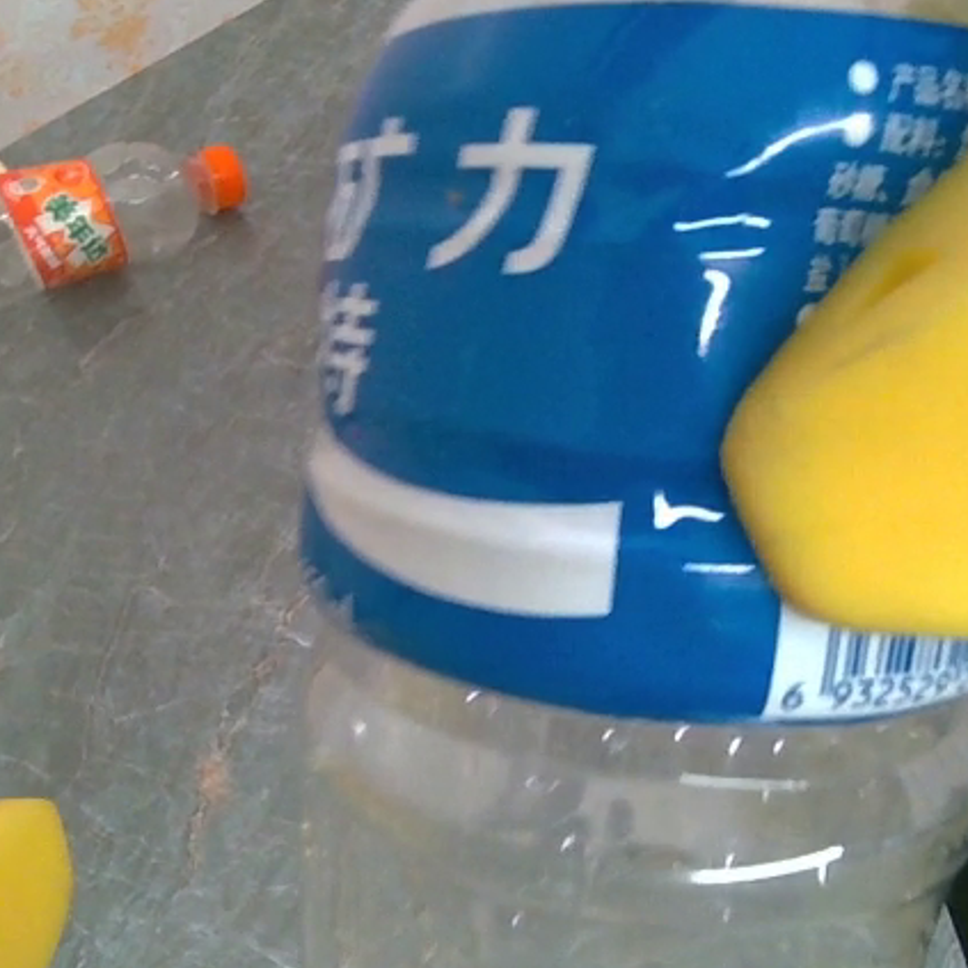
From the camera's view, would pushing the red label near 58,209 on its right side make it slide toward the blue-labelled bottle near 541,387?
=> no
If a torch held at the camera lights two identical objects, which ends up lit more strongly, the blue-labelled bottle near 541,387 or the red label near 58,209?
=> the blue-labelled bottle
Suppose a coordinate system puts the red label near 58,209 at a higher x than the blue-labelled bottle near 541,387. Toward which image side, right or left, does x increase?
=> left
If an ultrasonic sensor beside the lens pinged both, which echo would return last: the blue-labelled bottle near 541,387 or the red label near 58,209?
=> the red label
